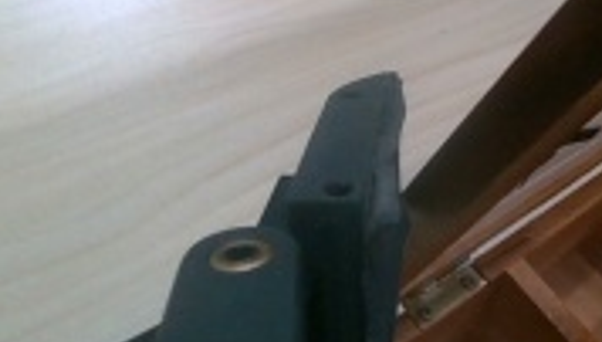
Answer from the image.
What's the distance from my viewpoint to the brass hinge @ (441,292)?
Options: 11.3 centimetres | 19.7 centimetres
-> 19.7 centimetres
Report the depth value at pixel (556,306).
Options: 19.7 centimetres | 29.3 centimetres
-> 19.7 centimetres
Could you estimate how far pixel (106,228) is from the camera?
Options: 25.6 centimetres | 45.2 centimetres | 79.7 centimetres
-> 25.6 centimetres
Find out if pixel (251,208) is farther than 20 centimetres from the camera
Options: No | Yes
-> Yes
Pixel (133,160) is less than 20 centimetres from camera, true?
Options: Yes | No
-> No
